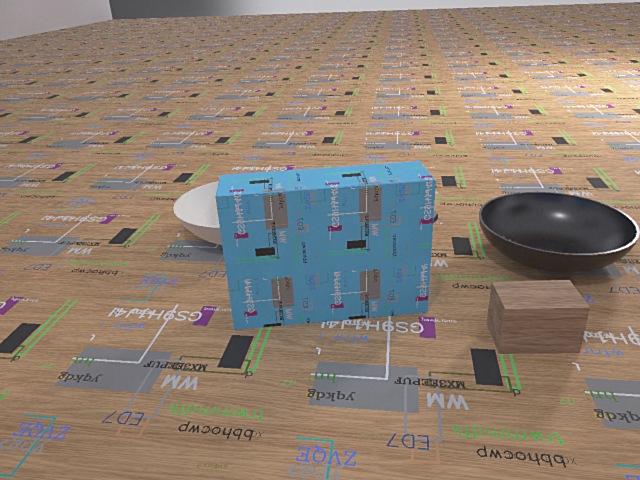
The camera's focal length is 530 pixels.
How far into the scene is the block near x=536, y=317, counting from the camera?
51.6 cm
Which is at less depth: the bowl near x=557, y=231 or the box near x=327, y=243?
The box
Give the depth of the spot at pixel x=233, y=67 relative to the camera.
222.2 cm
